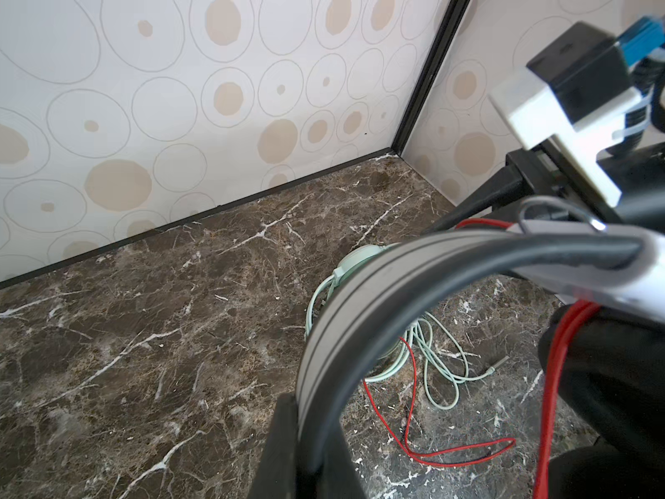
distance camera the spot at pixel (375, 92) The camera is 71.5 centimeters from the spot at pixel (375, 92).
The spot at pixel (399, 335) or the spot at pixel (104, 276): which one is nearer the camera? The spot at pixel (399, 335) is closer to the camera.
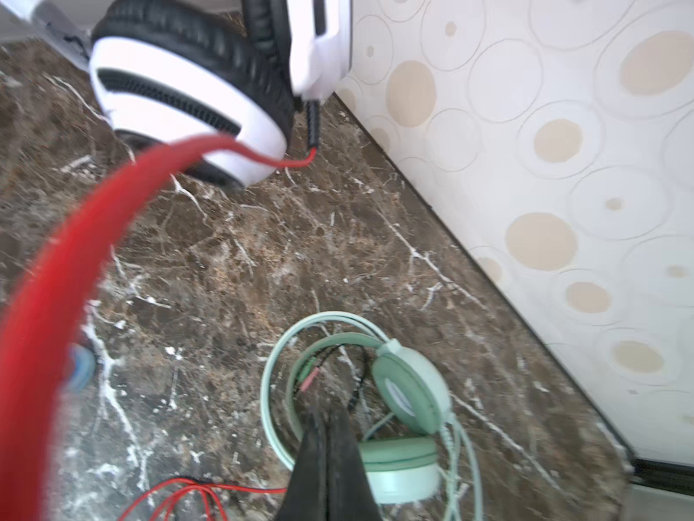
distance camera the spot at pixel (435, 270) The camera is 53.6 centimeters from the spot at pixel (435, 270).
The spot at pixel (84, 452) or the spot at pixel (537, 173): which one is nearer the camera? The spot at pixel (84, 452) is closer to the camera.
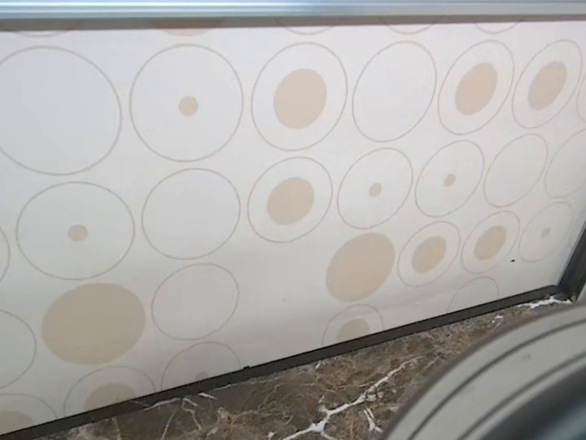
distance camera the spot at pixel (416, 437) The camera is 7.5 centimeters from the spot at pixel (416, 437).
The spot at pixel (419, 285) or the spot at pixel (147, 215): which one is nearer the camera? The spot at pixel (147, 215) is closer to the camera.
